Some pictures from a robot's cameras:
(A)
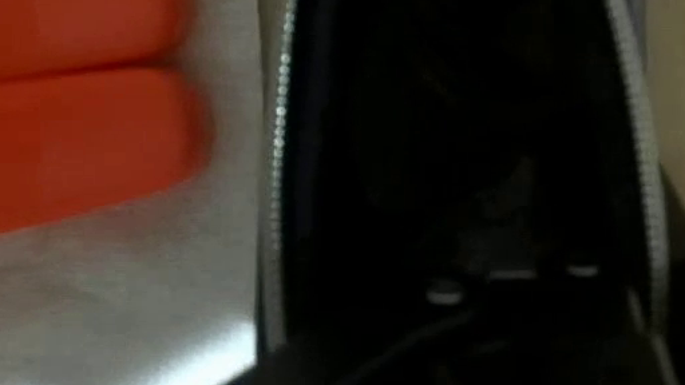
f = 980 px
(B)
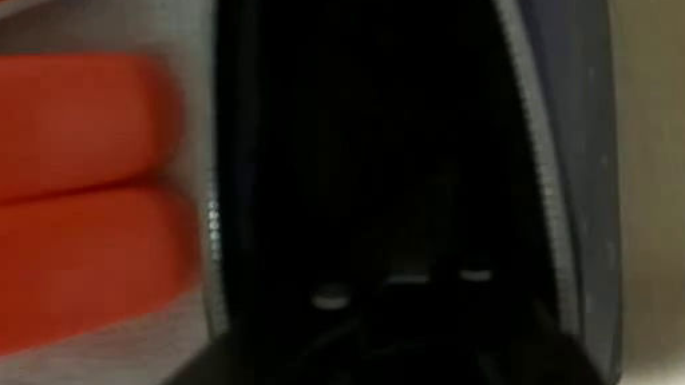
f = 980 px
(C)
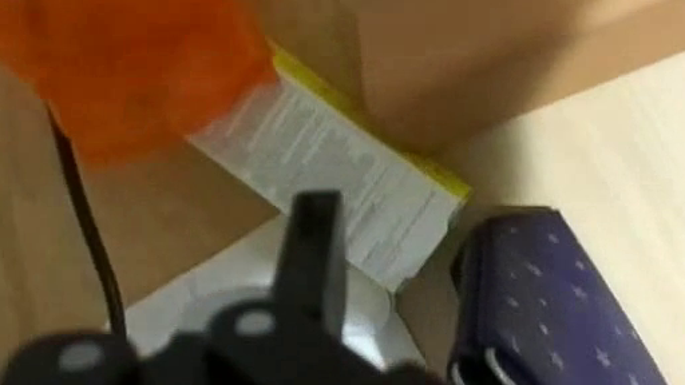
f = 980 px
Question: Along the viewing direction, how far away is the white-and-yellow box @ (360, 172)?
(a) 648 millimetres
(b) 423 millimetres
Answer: b

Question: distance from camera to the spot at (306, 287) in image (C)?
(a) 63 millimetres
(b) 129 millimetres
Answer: b

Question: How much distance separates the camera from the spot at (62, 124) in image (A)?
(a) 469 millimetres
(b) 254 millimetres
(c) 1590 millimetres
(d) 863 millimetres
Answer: b

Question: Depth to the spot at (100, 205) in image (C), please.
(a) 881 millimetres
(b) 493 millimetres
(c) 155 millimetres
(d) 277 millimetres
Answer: b

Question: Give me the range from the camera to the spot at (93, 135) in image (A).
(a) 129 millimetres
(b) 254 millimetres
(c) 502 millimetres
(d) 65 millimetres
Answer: b

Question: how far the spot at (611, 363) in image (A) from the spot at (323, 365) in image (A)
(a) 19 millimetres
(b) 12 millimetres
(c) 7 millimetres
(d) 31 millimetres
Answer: d

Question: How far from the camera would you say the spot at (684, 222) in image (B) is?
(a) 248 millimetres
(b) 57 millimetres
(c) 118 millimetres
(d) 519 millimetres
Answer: a

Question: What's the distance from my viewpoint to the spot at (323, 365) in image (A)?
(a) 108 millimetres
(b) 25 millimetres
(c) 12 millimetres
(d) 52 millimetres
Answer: a

